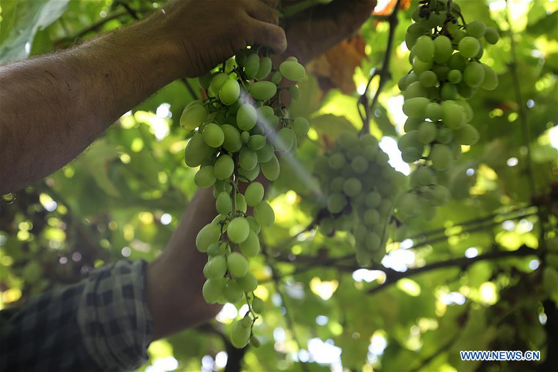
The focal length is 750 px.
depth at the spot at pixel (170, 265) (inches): 42
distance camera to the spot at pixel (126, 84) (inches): 30
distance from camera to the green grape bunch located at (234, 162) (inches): 28
